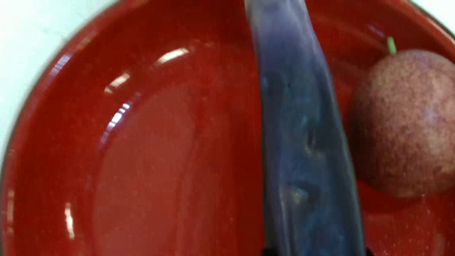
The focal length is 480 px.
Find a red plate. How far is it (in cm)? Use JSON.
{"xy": [69, 209], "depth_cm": 25.6}
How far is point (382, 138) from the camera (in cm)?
20.8
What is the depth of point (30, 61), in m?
0.290
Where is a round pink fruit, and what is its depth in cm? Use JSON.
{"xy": [411, 122], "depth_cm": 20.1}
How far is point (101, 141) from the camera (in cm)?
26.6
